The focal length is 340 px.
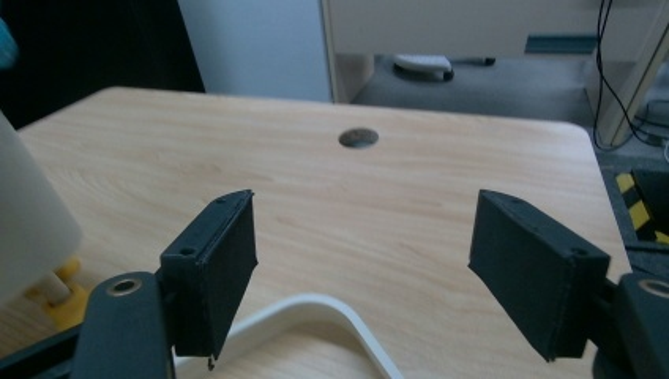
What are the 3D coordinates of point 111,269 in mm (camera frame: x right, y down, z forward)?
(-192, 69, 294)

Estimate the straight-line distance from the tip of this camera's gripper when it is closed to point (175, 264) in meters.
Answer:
0.061

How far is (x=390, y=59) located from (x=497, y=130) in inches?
78.26

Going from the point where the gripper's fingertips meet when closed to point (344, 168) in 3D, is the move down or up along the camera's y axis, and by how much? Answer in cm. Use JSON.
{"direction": "up", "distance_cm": 2.9}

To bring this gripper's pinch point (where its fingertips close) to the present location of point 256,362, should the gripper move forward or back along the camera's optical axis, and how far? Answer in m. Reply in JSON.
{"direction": "forward", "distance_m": 0.106}

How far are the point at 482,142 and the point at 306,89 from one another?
1.403 metres

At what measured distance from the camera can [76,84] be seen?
137.1cm

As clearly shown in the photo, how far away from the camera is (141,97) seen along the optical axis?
615 mm

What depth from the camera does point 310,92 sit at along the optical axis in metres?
1.689

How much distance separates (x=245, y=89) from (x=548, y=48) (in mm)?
1383

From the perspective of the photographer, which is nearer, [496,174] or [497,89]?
[496,174]

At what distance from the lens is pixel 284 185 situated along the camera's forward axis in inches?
14.26

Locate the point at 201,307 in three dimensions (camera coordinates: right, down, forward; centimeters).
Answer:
(-2.6, 2.4, 6.8)

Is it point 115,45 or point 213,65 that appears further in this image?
point 213,65

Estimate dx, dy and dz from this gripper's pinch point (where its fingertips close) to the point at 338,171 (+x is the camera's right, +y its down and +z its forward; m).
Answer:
(-0.004, -0.026, 0.258)

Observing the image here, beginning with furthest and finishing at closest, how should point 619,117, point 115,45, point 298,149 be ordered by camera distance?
point 115,45 > point 619,117 > point 298,149

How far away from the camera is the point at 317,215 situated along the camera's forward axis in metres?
0.321

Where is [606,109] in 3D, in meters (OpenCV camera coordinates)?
(1.046, -0.305, 1.303)

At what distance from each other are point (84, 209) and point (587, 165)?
0.523m

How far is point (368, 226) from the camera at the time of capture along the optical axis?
0.302m

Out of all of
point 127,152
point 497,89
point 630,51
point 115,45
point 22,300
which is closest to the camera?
point 22,300

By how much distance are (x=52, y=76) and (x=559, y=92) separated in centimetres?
220.4

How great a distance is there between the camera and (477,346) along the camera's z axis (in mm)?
212

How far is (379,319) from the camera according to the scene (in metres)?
0.233

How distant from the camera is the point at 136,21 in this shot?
1386 millimetres

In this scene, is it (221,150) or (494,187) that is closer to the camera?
(494,187)

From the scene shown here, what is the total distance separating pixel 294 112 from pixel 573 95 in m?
1.682
